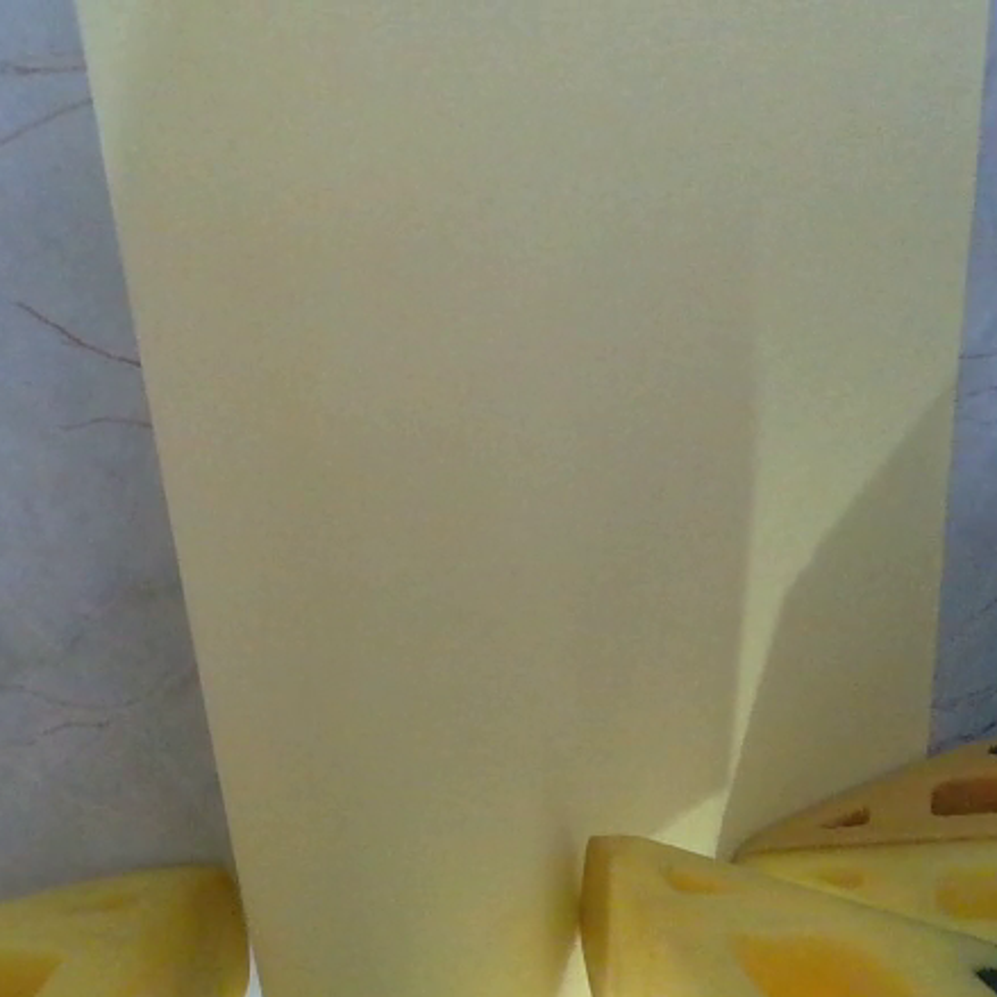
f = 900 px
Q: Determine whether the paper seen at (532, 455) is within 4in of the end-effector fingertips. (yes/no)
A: Yes
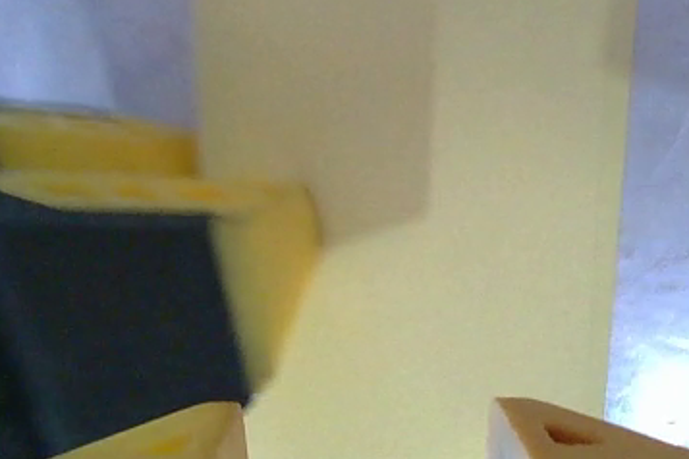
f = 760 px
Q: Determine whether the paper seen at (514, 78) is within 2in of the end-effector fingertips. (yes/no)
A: No
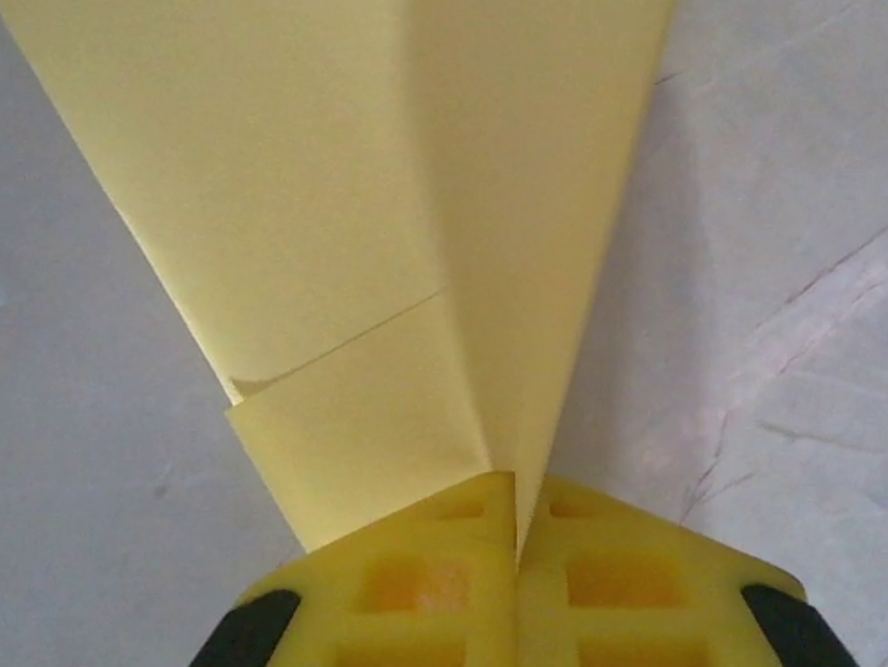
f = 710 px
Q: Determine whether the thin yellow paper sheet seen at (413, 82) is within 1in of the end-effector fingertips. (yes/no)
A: No
